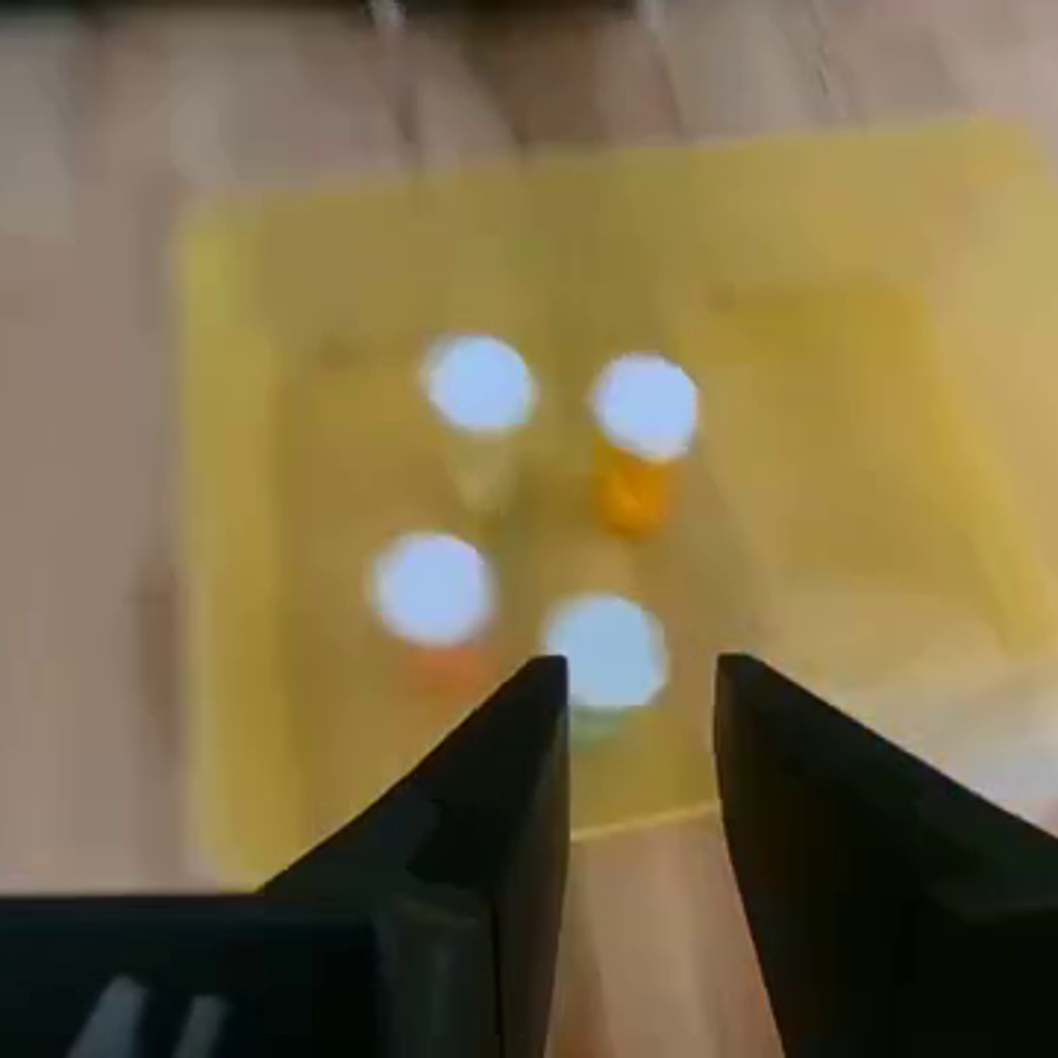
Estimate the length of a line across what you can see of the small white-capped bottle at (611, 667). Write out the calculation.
Real size: about 2.9 cm
Opposite edges: (584, 595), (629, 713)
Apparent size = sqrt((629 - 584)^2 + (713 - 595)^2) = 126 px
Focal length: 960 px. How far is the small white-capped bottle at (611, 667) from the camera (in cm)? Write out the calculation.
Distance = focal length * real size / apparent size = 960 * 2.9 / 126 = 22.1 cm
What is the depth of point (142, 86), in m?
0.356
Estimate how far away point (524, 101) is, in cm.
36.2
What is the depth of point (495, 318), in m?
0.312
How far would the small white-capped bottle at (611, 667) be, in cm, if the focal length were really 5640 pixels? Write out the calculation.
Distance = focal length * real size / apparent size = 5640 * 2.9 / 126 = 129.8 cm
